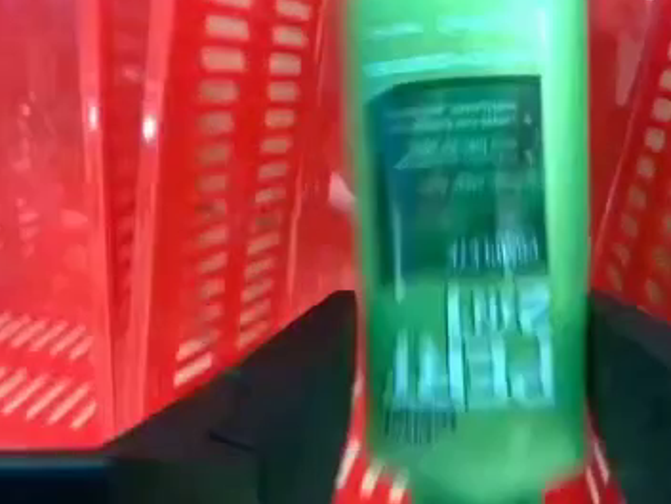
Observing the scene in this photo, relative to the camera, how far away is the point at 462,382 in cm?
8.8

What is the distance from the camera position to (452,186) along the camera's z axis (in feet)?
0.28

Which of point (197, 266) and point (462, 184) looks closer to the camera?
point (462, 184)

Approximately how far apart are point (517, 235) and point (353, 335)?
0.03 m

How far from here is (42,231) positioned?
220 millimetres

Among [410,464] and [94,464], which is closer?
[94,464]

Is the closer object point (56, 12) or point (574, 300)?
point (574, 300)

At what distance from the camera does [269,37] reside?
15.1 centimetres

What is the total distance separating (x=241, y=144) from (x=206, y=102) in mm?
18

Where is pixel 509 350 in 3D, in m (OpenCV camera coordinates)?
(0.025, 0.014, 0.087)

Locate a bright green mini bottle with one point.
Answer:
(466, 165)

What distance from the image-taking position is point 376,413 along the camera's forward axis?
0.313ft

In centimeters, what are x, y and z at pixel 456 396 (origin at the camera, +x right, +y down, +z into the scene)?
(1.7, 2.0, 8.8)

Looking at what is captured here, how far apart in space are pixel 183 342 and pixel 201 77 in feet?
0.21

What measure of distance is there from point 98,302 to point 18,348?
3.03 inches

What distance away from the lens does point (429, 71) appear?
0.09 m

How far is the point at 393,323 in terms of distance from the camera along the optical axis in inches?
3.63

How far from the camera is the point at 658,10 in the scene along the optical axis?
0.455 ft
